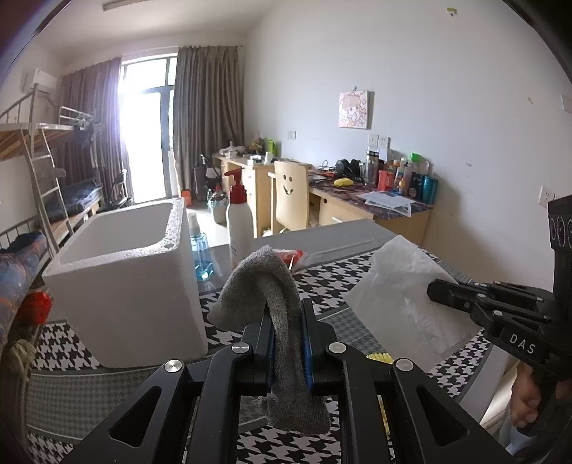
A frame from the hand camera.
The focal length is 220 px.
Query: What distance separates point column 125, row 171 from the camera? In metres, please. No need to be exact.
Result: 2.08 m
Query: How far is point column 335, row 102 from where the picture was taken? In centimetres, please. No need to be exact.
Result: 148 cm
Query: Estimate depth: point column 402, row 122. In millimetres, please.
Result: 1057 mm
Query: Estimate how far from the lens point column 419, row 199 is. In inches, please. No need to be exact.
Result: 41 in
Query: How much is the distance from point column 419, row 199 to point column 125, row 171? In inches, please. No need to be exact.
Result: 119 in
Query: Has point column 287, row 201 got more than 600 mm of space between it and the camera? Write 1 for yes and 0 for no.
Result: 1
